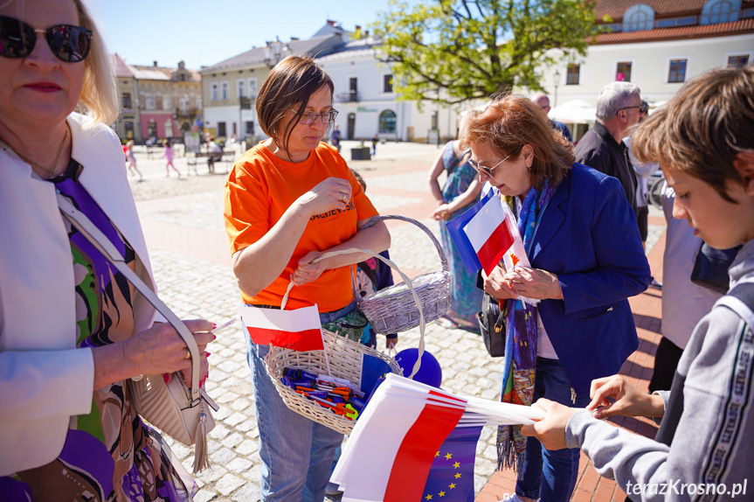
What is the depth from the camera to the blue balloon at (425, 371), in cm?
186.4
